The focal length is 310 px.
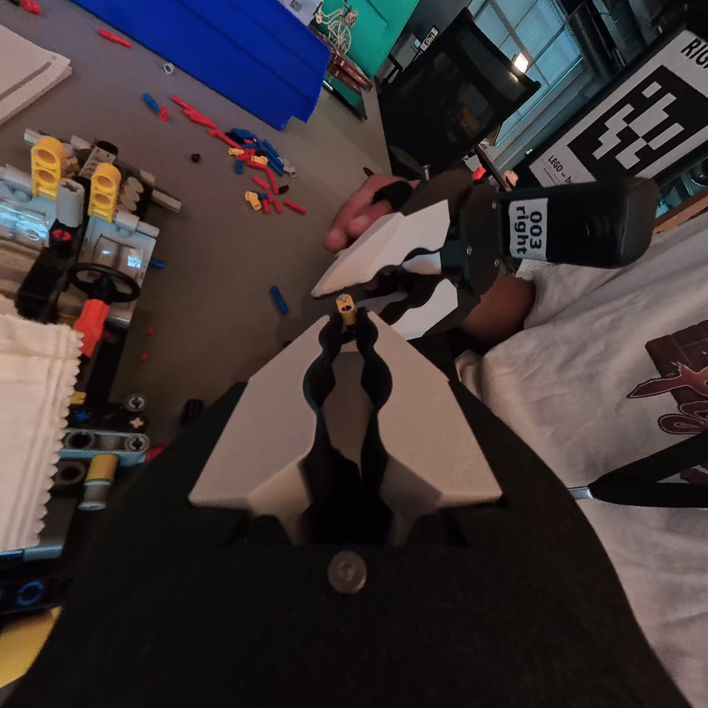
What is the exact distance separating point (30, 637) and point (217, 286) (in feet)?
0.561

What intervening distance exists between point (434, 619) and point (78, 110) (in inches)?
12.83

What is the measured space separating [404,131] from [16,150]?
1224 millimetres

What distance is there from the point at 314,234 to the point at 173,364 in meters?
0.208

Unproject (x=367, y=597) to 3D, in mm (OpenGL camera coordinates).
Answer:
(2, -37, -47)

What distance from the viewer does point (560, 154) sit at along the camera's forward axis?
0.627m

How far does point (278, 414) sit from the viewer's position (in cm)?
8.4

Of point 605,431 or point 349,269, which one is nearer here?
point 349,269

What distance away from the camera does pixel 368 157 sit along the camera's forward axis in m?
0.583

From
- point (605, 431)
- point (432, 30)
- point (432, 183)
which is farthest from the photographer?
point (432, 30)

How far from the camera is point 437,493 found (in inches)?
2.54

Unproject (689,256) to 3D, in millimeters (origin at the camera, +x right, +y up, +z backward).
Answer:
(300, 88, -282)

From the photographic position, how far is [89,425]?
0.347 ft

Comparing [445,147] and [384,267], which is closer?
[384,267]

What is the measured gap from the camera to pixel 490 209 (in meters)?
0.213

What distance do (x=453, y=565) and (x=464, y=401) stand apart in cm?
4.6

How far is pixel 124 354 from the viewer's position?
0.141 meters

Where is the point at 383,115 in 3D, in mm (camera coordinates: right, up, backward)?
(109, 887, -1159)

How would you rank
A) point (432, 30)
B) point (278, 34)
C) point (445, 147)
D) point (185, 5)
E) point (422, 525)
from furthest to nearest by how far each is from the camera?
point (432, 30), point (445, 147), point (278, 34), point (185, 5), point (422, 525)

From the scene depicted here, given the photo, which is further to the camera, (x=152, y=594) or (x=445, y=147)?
(x=445, y=147)

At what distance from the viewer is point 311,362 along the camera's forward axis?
103mm

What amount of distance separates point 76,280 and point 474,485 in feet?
0.513

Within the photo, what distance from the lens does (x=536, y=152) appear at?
2.186ft
